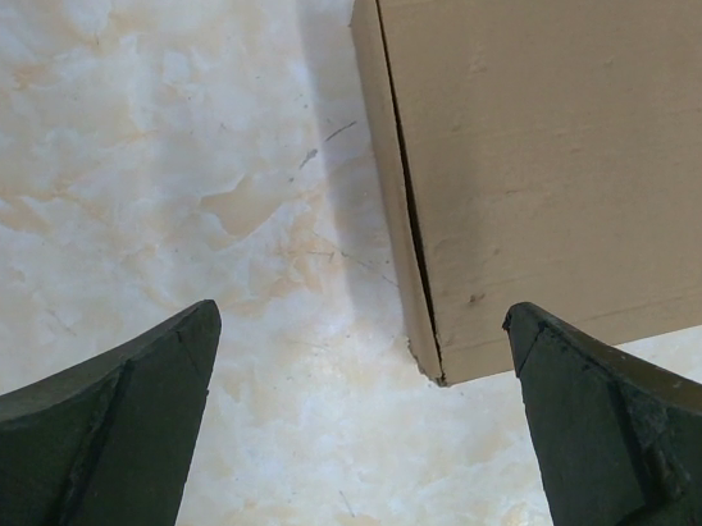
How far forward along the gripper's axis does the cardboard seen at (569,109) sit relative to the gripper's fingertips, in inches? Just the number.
4.4
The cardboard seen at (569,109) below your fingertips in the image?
no
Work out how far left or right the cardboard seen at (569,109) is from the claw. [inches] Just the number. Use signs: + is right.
3.5
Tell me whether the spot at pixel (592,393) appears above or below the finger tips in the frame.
below
